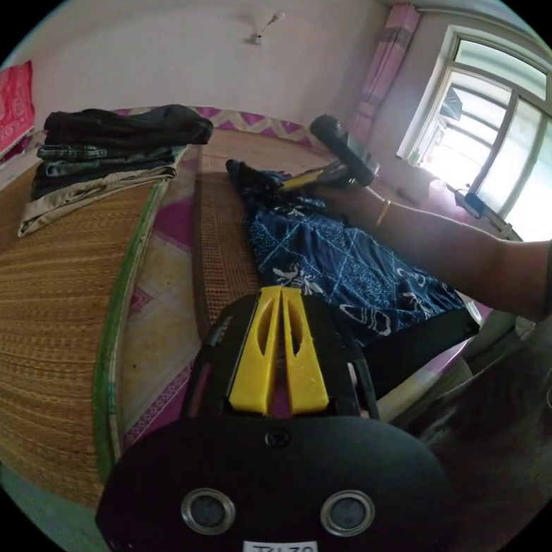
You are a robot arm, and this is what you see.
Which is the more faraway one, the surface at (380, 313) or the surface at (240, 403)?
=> the surface at (380, 313)
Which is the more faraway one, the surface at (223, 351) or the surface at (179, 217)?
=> the surface at (179, 217)
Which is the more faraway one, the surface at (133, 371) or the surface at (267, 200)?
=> the surface at (267, 200)
